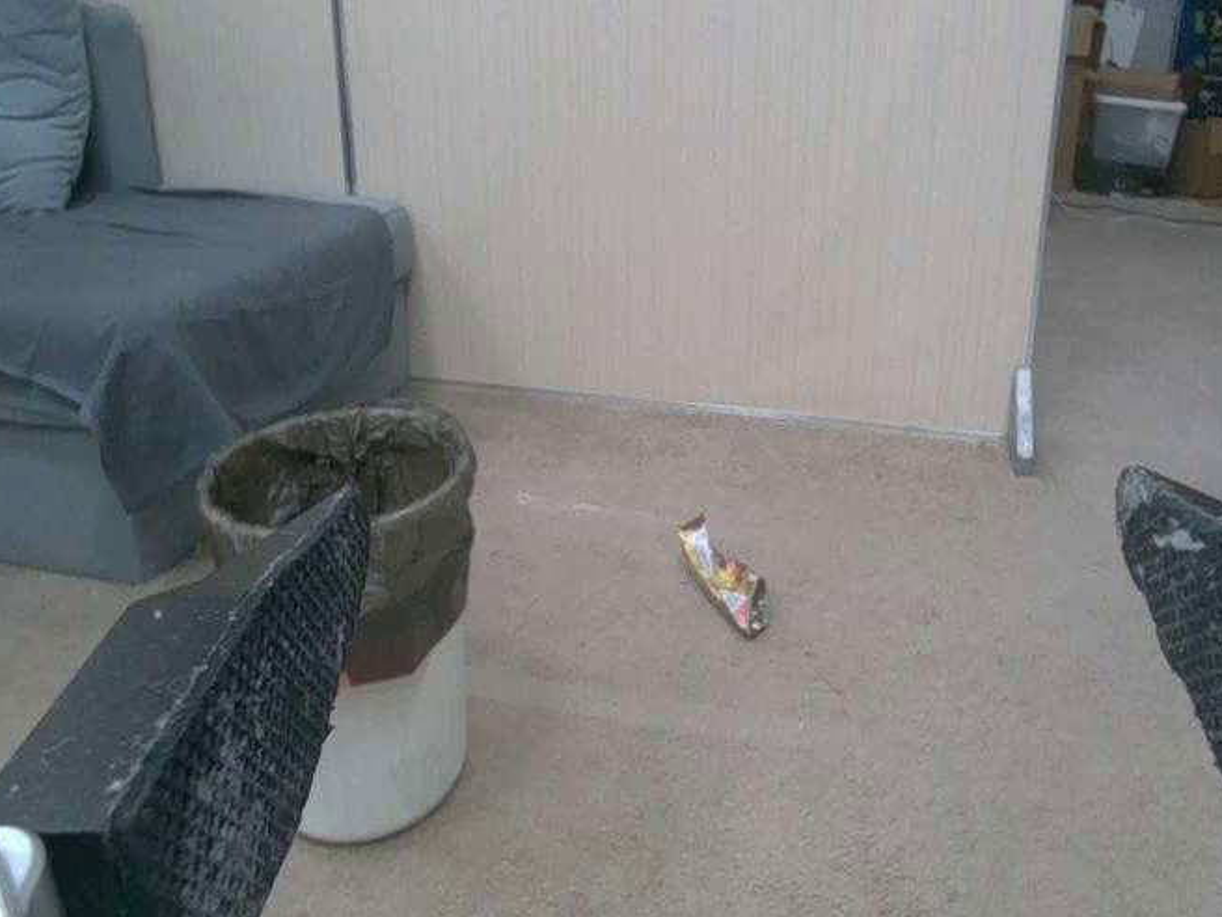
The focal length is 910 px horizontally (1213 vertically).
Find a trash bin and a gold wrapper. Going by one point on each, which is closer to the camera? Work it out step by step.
Trash bin: at (395, 748), depth ≈ 84.0 cm
Gold wrapper: at (736, 589), depth ≈ 120.2 cm
Compare the depths: 84.0 < 120.2
Answer: trash bin
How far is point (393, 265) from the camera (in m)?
1.754
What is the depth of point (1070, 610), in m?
1.218
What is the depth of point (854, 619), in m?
1.191
